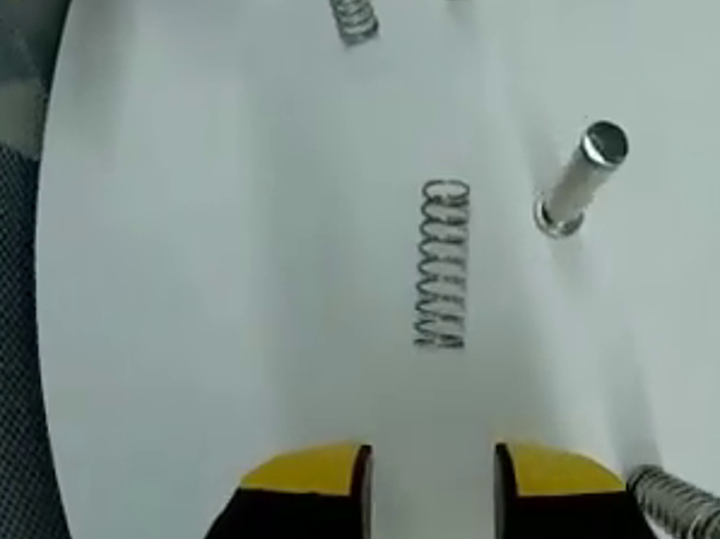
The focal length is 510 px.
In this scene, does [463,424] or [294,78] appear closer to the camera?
[463,424]

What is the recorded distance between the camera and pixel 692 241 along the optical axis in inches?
5.93

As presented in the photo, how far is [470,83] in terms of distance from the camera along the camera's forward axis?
0.580 ft

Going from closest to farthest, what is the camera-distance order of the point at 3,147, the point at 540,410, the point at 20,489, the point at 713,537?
1. the point at 713,537
2. the point at 540,410
3. the point at 20,489
4. the point at 3,147

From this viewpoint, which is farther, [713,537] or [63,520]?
[63,520]

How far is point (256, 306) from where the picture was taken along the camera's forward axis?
0.17m

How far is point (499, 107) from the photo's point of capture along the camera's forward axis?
0.17 meters

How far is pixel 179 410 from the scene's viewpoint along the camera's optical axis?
0.17 m

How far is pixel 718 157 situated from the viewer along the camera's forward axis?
0.15 m

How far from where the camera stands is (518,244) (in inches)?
6.36

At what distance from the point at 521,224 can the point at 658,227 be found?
0.05 meters

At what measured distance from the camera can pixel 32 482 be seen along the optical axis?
0.18 meters

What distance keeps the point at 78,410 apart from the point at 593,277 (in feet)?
0.65

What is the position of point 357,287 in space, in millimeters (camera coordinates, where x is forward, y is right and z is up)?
(168, -1, -6)

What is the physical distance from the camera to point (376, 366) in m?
0.16

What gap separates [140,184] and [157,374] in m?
0.07

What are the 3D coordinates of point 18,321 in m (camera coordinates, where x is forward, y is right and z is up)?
(0.208, -0.168, -0.029)

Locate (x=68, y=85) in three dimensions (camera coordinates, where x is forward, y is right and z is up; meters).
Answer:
(0.215, -0.149, 0.088)

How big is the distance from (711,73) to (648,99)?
37mm

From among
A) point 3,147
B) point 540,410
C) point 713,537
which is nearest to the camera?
point 713,537

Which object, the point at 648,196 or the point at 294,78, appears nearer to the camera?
the point at 648,196

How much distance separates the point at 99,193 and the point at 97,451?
10.4cm

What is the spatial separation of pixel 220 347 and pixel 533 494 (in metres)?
0.12
